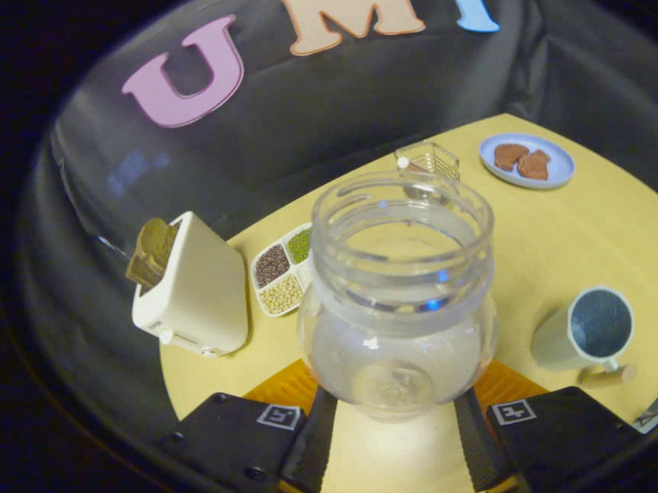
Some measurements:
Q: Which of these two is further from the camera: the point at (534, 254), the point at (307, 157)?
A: Farther: the point at (307, 157)
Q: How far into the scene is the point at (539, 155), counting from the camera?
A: Maybe 32.4 cm.
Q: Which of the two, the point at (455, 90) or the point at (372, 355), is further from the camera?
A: The point at (455, 90) sits farther back.
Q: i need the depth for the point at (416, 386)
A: Maybe 7.3 cm.
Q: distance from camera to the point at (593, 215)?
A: Somewhere near 22.5 cm.
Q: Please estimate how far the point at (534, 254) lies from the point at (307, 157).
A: 52.9 cm
